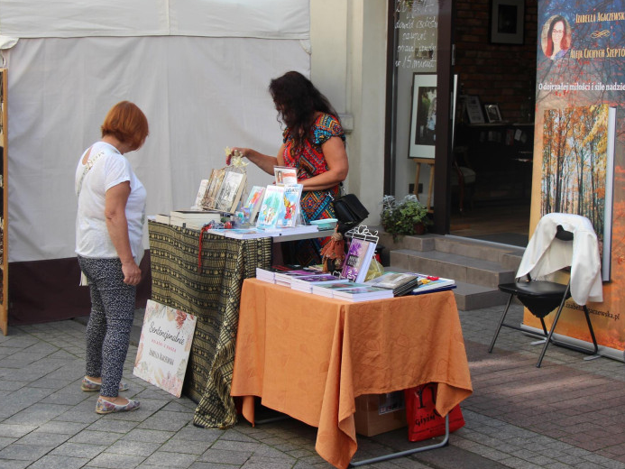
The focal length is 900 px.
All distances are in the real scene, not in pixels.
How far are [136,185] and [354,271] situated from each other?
1.33m

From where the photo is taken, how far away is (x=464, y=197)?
395 inches

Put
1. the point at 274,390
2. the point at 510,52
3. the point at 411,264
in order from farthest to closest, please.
the point at 510,52 → the point at 411,264 → the point at 274,390

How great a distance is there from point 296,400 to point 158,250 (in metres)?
1.57

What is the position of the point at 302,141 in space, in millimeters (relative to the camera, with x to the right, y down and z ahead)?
(-61, -577, 5521)

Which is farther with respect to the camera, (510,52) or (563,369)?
(510,52)

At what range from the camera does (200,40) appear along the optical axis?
720 centimetres

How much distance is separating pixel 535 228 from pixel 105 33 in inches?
137

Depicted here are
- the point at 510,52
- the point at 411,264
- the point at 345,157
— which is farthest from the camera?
the point at 510,52

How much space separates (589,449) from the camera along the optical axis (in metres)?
4.51

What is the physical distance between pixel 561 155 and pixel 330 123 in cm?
172

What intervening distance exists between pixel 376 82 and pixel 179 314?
4642mm

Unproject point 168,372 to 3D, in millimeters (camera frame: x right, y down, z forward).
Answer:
(-850, 809, 5271)

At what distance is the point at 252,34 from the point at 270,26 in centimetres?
19

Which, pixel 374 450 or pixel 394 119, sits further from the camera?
pixel 394 119

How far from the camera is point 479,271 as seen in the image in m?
7.75

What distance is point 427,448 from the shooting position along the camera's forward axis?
14.7 ft

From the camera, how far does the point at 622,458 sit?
440 cm

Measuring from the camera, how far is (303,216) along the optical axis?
210 inches

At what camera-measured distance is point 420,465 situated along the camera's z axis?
4.33 meters

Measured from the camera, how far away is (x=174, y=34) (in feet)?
23.0

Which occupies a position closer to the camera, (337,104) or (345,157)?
(345,157)

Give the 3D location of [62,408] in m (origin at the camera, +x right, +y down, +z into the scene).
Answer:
(-1.39, 0.97, 4.98)
